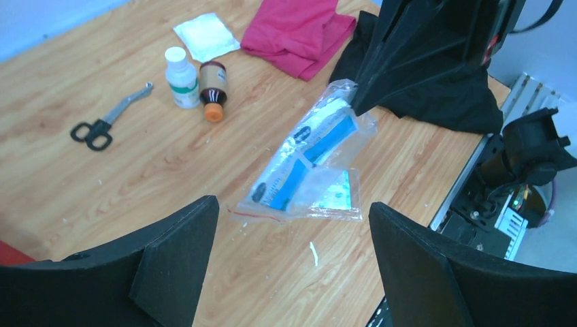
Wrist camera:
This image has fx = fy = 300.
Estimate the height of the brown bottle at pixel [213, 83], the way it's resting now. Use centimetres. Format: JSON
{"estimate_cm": 4.4}

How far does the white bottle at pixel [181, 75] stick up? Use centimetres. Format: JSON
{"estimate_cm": 9.9}

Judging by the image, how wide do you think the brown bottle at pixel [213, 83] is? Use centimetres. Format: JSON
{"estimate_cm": 4.1}

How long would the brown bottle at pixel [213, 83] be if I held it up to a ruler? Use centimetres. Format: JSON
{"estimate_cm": 10.3}

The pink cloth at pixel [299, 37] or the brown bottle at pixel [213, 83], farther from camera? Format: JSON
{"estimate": "pink cloth"}

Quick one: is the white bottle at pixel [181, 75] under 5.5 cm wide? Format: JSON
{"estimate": true}

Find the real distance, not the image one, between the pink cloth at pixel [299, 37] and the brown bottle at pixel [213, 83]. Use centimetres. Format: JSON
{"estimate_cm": 20.3}

